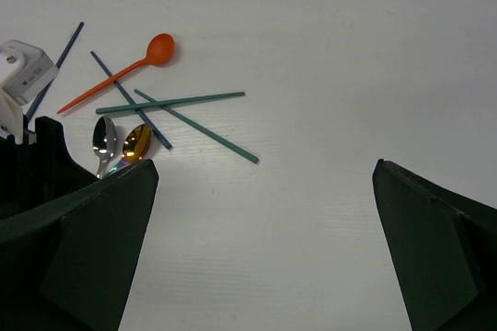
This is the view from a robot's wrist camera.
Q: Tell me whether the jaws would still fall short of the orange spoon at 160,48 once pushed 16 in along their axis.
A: No
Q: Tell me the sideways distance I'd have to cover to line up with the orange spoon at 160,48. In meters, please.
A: The left-right offset of the orange spoon at 160,48 with respect to the end effector is 0.132 m left.
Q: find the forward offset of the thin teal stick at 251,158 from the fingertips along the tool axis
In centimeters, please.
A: Only counting the approach direction, the thin teal stick at 251,158 is forward of the fingertip plane by 16.1 cm.
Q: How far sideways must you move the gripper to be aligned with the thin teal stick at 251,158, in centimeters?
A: Lining my fingers up with the thin teal stick at 251,158 takes a sideways move of 1.3 cm left.
